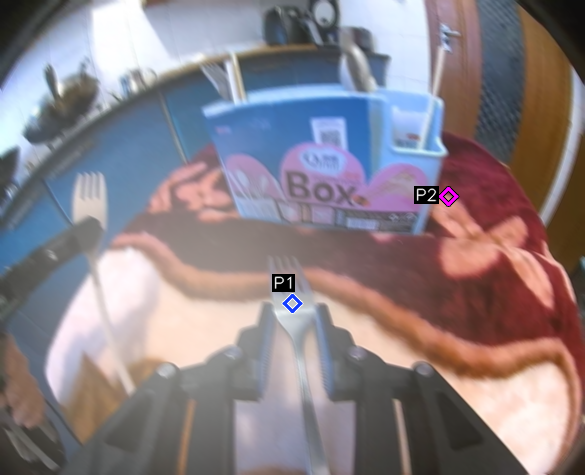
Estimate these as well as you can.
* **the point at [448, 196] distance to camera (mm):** 201
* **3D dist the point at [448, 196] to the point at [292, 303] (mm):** 210
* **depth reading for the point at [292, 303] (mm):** 130
